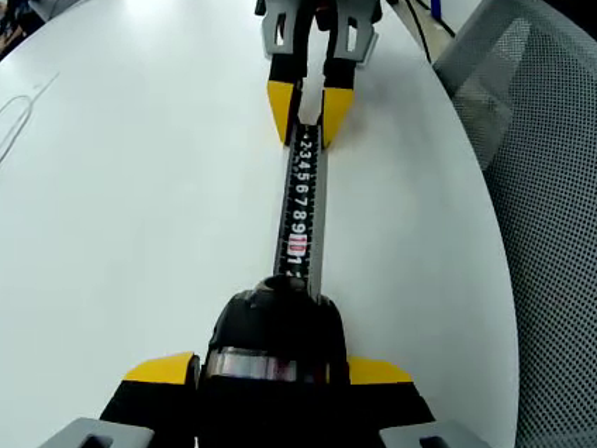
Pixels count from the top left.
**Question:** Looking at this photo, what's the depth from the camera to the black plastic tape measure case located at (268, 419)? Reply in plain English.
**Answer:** 7.2 cm, roughly.

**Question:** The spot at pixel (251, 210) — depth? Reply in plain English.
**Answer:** Approximately 19.7 cm.

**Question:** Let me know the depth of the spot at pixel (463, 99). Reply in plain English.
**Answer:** I'd say 28.9 cm.

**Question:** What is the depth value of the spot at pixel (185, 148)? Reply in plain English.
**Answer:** Approximately 22.7 cm.

